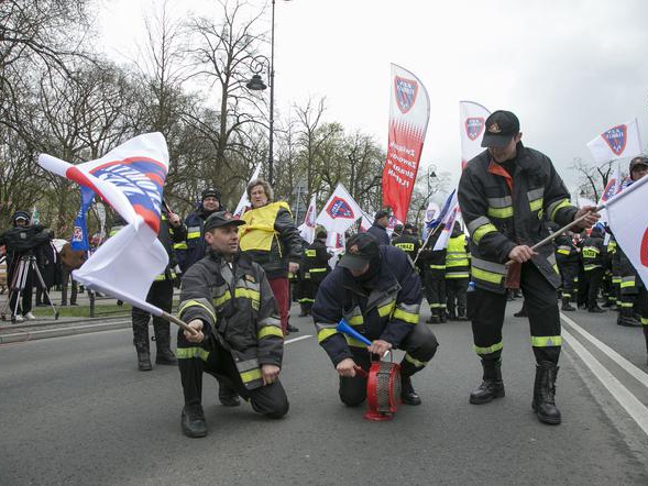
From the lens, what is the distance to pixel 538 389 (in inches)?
153

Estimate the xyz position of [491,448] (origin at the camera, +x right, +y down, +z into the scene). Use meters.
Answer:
(1.00, 1.22, 3.35)

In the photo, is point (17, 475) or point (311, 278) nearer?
point (17, 475)

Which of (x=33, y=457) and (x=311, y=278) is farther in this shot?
(x=311, y=278)

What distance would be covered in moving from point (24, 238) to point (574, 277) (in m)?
12.5

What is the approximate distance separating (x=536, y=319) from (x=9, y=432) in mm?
3663

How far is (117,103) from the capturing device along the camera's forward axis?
90.6ft

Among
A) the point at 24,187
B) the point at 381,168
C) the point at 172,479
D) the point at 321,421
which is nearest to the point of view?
the point at 172,479

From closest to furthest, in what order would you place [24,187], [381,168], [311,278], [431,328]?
[431,328] → [311,278] → [24,187] → [381,168]

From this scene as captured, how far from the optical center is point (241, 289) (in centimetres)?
403

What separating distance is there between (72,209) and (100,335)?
79.3 ft

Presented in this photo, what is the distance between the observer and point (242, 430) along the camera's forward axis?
12.4ft

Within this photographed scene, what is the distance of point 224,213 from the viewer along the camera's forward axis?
4.25 m

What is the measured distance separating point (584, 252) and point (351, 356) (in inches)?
418

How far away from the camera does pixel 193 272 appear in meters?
3.91

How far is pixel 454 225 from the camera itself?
36.4ft

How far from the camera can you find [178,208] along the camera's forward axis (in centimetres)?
3575

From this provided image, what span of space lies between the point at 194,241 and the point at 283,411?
9.82 ft

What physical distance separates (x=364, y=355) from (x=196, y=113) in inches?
964

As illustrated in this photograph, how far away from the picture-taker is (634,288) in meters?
7.03

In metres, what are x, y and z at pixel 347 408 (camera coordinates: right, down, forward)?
(0.18, 1.27, 4.29)

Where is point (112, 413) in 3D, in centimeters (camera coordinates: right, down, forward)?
(-158, 128, 420)

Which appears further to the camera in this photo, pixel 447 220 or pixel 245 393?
pixel 447 220
